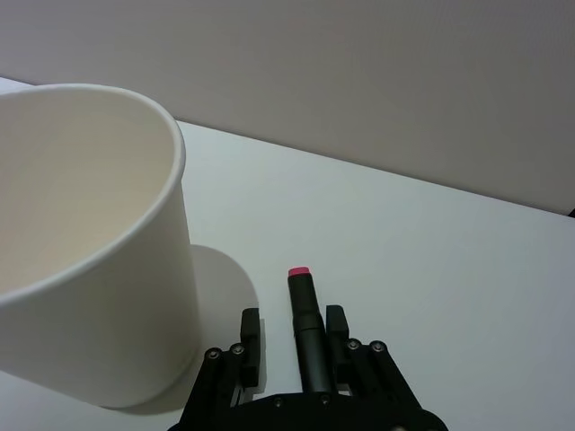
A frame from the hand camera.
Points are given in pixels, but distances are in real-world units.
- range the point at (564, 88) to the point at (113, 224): 10 inches
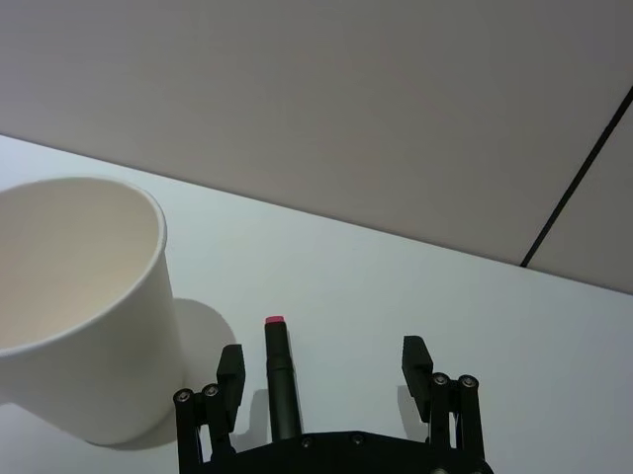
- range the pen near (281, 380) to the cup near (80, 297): 5 inches
